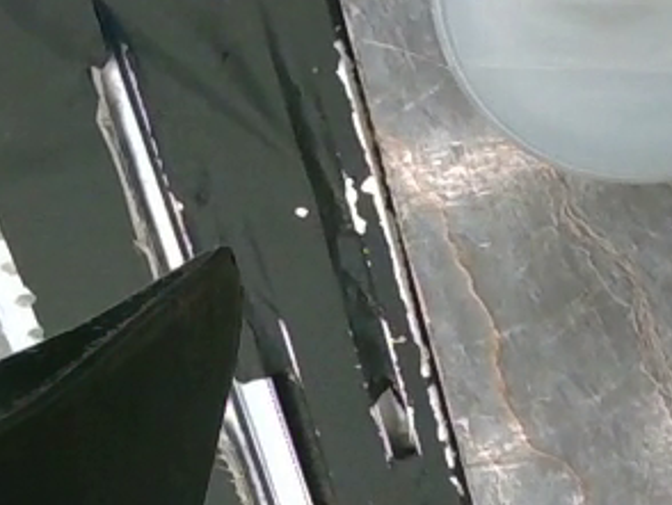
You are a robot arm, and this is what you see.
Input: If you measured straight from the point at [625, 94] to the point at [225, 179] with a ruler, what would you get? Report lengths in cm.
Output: 13.1 cm.
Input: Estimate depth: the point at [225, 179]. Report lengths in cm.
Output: 24.7 cm.
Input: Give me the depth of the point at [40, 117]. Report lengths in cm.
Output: 25.3 cm.
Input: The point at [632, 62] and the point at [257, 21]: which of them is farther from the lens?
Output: The point at [257, 21].
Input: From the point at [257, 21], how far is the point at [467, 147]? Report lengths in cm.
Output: 6.2 cm.
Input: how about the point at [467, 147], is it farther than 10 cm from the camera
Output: Yes.
